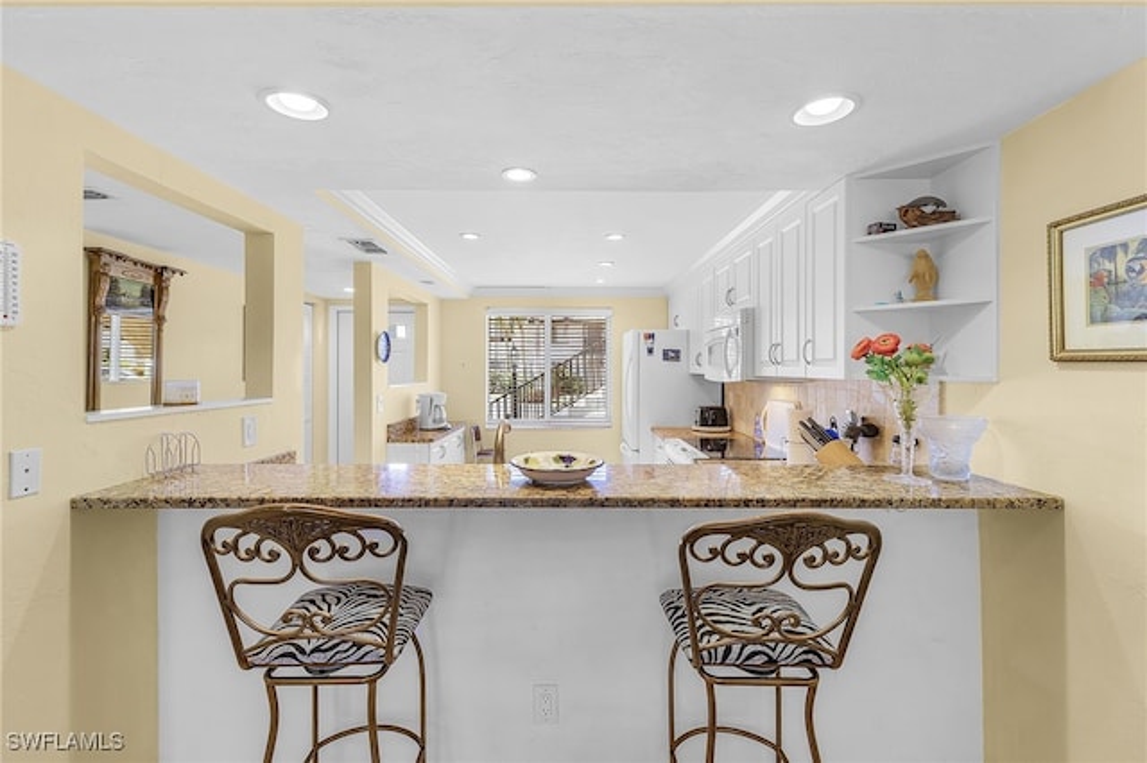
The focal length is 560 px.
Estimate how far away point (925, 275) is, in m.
2.027
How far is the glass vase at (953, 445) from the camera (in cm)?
174.4
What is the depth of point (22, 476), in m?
1.389
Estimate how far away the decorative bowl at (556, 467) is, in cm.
169.0
